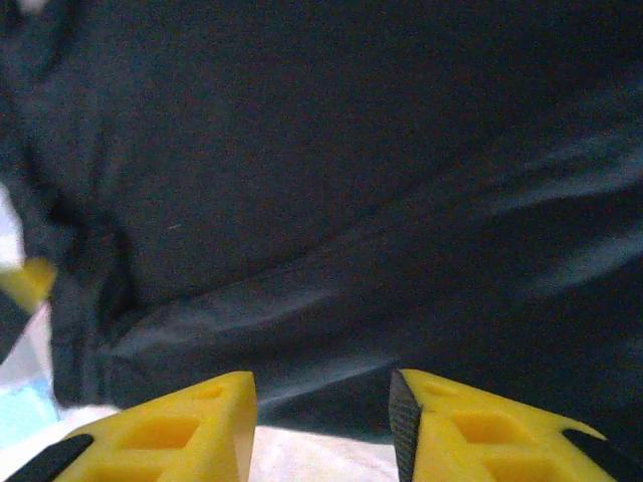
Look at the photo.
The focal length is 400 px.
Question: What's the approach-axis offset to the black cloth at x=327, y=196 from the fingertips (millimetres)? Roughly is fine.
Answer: 102 millimeters

